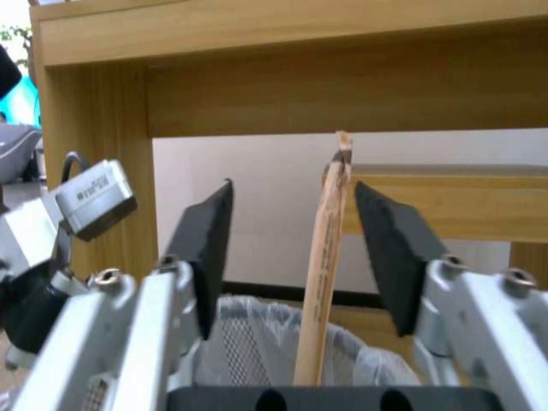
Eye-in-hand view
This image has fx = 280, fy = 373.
- what's the gap in depth from pixel <80, 201> to pixel <427, 115>
Report lengths in cm.
- 60.7 cm
- which is deeper pixel <112, 237> or pixel <82, 197>
- Pixel <112, 237>
- Which is at less depth: pixel <502, 189> or pixel <100, 245>?
- Pixel <502, 189>
